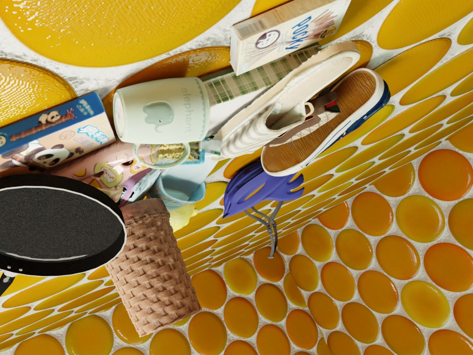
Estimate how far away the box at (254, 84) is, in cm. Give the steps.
Edges: (207, 135), (319, 46)
Actual size across the view ≈ 21.3 cm
Apparent size = √((319 − 207)² + (135 − 46)²) = 143 px
Focal length ≈ 450 px
Depth = focal length × actual size ÷ apparent size = 450 × 21.3 ÷ 143 = 67.0 cm
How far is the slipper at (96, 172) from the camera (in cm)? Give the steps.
Edges: (45, 171), (159, 172)
Actual size across the view ≈ 16.2 cm
Apparent size = √((159 − 45)² + (172 − 171)²) = 114 px
Depth = focal length × actual size ÷ apparent size = 450 × 16.2 ÷ 114 = 63.9 cm
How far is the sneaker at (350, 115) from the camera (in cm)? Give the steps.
Edges: (267, 172), (381, 77)
Actual size across the view ≈ 30.4 cm
Apparent size = √((381 − 267)² + (172 − 77)²) = 148 px
Depth = focal length × actual size ÷ apparent size = 450 × 30.4 ÷ 148 = 92.4 cm
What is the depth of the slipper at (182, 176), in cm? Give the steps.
Edges: (160, 199), (218, 142)
Actual size across the view ≈ 15.0 cm
Apparent size = √((218 − 160)² + (199 − 142)²) = 81 px
Depth = focal length × actual size ÷ apparent size = 450 × 15.0 ÷ 81 = 83.3 cm
